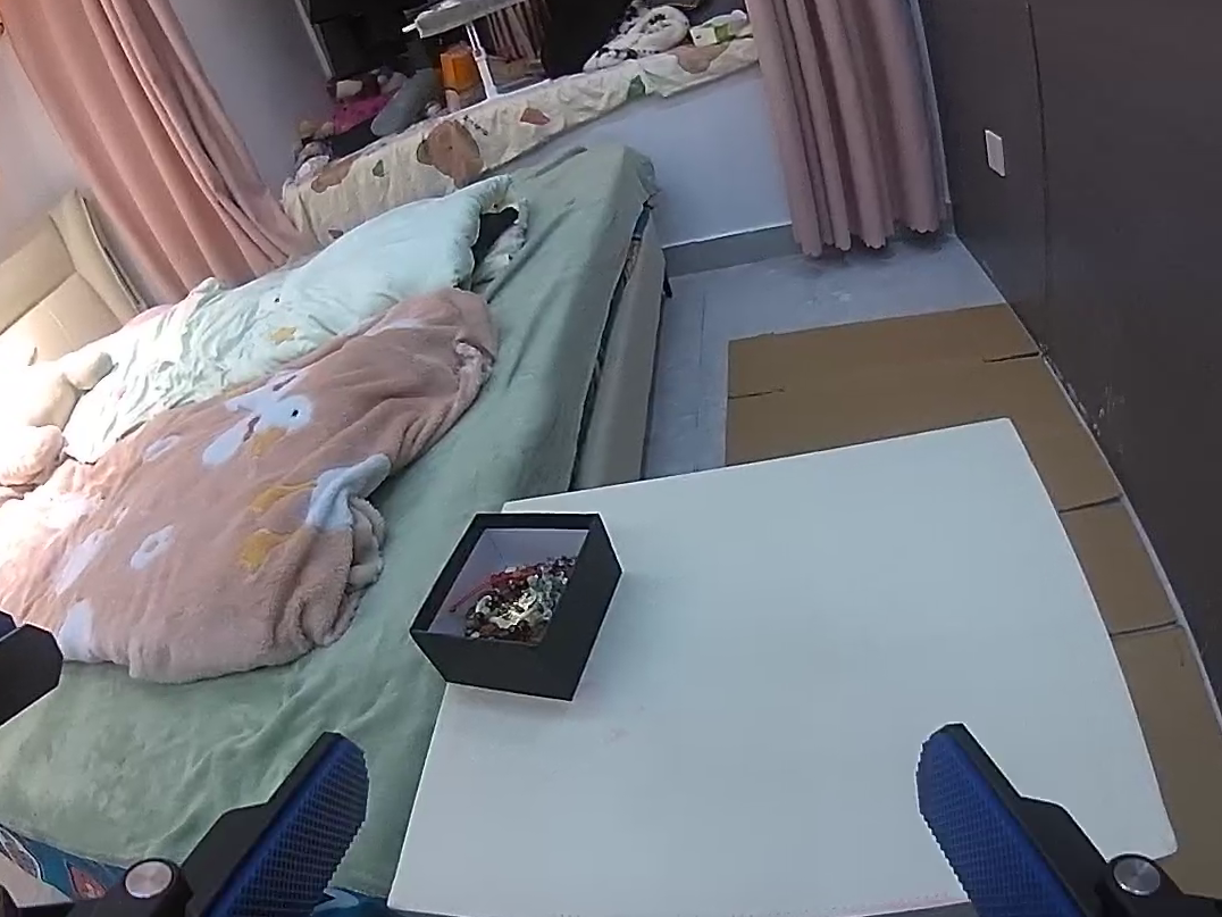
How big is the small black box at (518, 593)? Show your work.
Physical span ≈ 13.5 cm
Edges: (483, 687), (549, 514)
Span in pixels = √((549 - 483)² + (687 - 514)²) = 185 px
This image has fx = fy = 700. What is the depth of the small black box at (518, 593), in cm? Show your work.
Depth = focal length × physical span / span in pixels = 700 × 13.5 / 185 = 51.1 cm
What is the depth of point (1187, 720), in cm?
66.8
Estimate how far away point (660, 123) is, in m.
1.66
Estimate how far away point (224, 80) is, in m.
1.64
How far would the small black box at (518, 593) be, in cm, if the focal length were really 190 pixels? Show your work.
Depth = focal length × physical span / span in pixels = 190 × 13.5 / 185 = 13.9 cm
